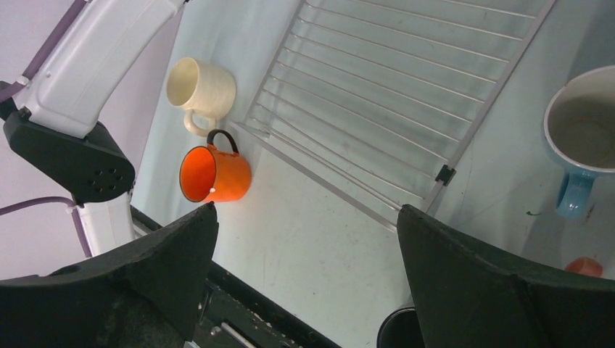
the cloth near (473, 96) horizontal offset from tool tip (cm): not in view
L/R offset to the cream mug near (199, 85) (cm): left 18.2
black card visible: no
